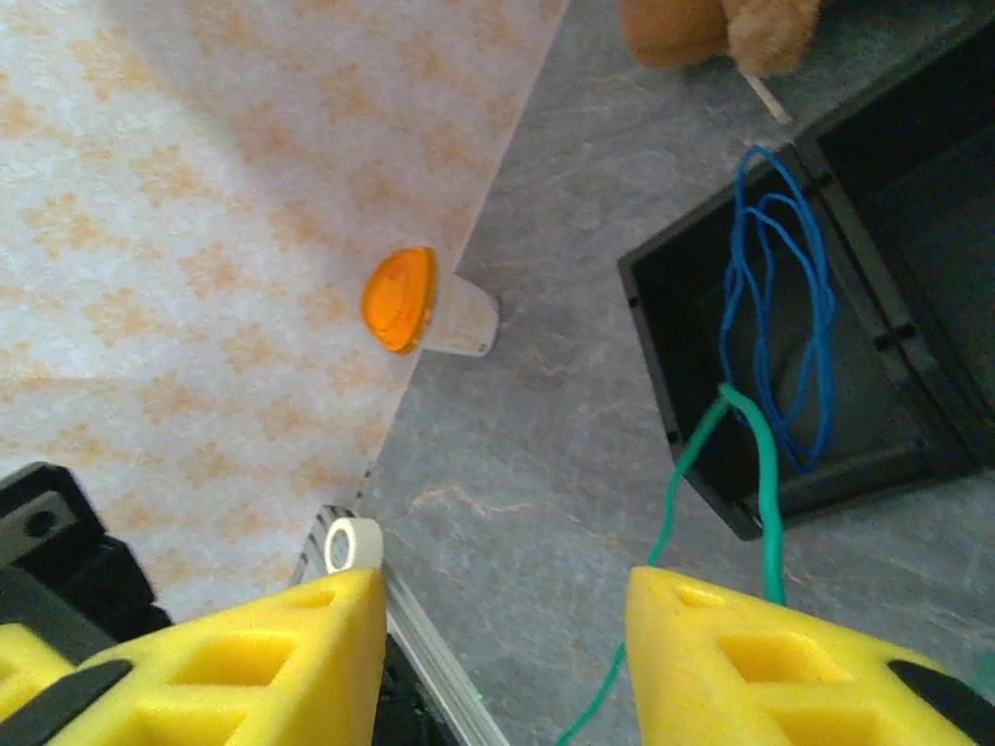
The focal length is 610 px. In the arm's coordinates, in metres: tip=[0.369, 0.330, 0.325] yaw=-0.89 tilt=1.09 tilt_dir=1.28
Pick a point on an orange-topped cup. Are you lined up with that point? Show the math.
Orange-topped cup: at (412, 310)
Going straight down, the gripper lands at: (978, 598)
Error right in the image ≈ -0.323 m
Error up in the image ≈ 0.232 m
Image right, in the arm's axes = (cos(yaw), sin(yaw)) = (cos(-0.89), sin(-0.89)) = (0.629, -0.777)
Image up, in the arm's axes = (-sin(yaw), cos(yaw)) = (0.777, 0.629)
Move = error right * image right + error up * image up = -0.323 * (0.629, -0.777) + 0.232 * (0.777, 0.629) = (-0.023, 0.397) m
New position = tip + move = (0.369, 0.330) + (-0.023, 0.397) = (0.346, 0.727) m
Distance to move = sqrt((-0.023)^2 + 0.397^2) = 0.398 m
Lined up (within 0.02 m)? 0.398 >= 0.02, so no
